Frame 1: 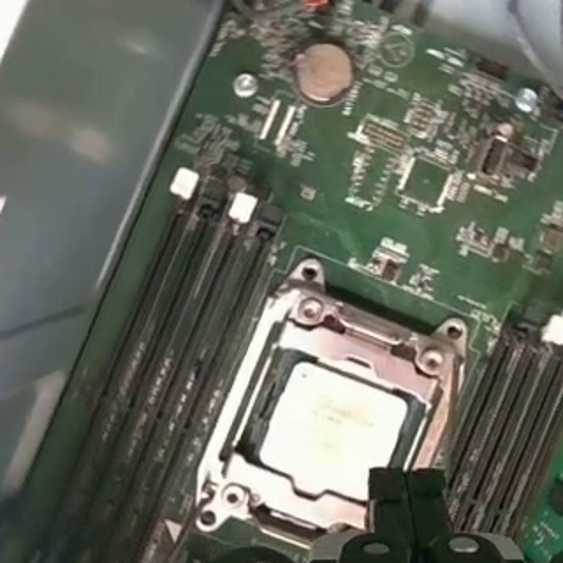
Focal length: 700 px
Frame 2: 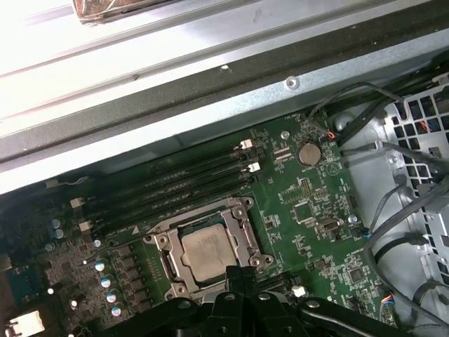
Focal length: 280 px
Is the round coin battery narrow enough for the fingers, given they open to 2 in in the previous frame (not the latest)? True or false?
True.
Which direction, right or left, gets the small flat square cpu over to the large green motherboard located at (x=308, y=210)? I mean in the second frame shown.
Right.
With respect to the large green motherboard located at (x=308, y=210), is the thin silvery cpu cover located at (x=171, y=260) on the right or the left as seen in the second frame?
Left.
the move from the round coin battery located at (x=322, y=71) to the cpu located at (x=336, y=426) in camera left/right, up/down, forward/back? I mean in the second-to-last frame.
Right by 0.2 in, down by 4.8 in, back by 0.1 in.
